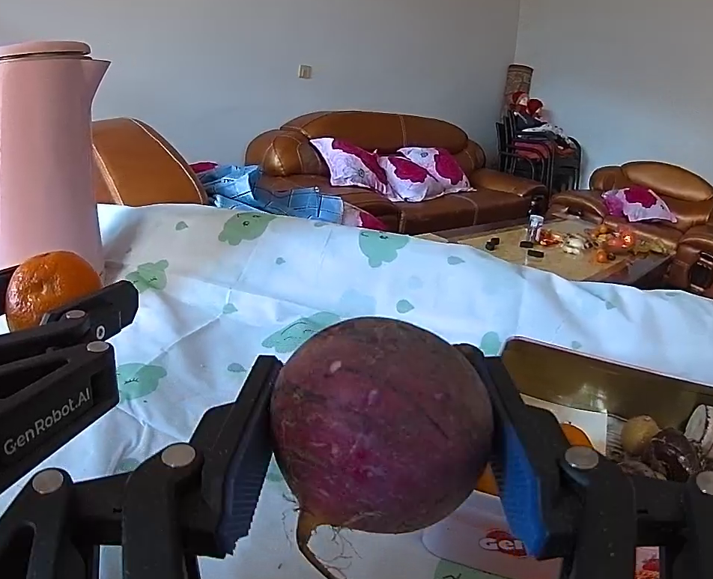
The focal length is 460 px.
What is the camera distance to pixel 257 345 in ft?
1.130

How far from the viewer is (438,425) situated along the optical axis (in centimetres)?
8.4

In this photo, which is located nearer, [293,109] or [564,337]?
[564,337]

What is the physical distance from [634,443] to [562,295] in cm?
15.7

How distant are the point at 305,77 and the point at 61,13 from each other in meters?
1.642

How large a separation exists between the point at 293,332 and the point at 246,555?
20.0 cm

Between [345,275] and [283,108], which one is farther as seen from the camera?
[283,108]

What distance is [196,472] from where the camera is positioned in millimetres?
73

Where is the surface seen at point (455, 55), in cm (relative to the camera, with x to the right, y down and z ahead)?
(86.1, -203.6, 358.2)

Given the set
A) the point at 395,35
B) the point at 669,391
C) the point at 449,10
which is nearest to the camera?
the point at 669,391

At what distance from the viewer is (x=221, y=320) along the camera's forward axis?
373 mm

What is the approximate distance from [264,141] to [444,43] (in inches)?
76.73

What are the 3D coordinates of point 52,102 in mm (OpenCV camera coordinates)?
(-247, -143, 287)

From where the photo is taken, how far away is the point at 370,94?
317.0cm

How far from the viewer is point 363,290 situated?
15.15 inches

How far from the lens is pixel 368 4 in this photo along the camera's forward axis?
2.863 m

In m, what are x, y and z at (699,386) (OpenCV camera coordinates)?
(0.226, 0.070, 0.240)

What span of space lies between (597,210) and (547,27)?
2.220 meters

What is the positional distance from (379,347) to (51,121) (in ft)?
1.158

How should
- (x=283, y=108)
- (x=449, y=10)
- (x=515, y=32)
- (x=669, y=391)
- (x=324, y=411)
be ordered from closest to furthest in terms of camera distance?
1. (x=324, y=411)
2. (x=669, y=391)
3. (x=283, y=108)
4. (x=449, y=10)
5. (x=515, y=32)

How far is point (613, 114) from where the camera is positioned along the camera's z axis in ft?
11.690

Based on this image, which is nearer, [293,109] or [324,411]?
[324,411]

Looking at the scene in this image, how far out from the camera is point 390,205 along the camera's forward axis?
91.31 inches
